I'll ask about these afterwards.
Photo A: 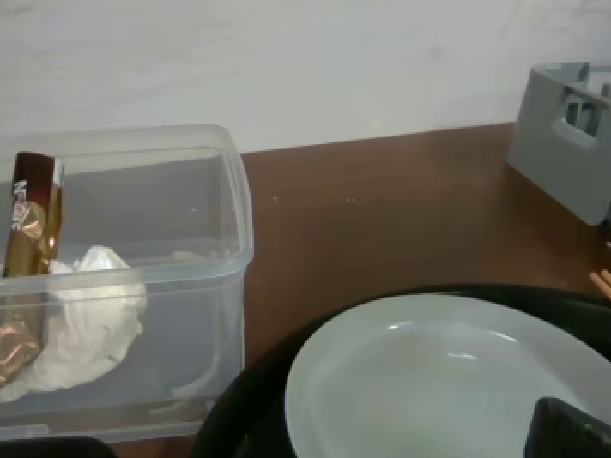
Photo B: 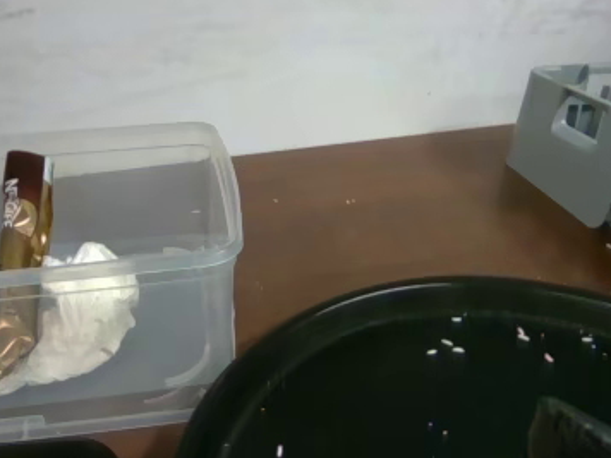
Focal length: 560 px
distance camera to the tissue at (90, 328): 26.2 centimetres.
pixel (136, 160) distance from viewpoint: 40.2 centimetres.
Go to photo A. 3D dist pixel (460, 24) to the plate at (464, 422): 49.8 centimetres.
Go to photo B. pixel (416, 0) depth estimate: 62.6 centimetres.
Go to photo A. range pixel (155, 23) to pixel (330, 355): 38.9 centimetres.
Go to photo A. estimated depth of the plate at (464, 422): 30.5 centimetres.
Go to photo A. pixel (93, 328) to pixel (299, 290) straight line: 18.3 centimetres.
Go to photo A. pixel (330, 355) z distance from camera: 33.0 centimetres.
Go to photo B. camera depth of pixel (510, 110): 73.7 centimetres.
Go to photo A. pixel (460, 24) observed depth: 65.7 centimetres.
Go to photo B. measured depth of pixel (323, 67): 62.6 centimetres.
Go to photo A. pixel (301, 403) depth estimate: 29.1 centimetres.
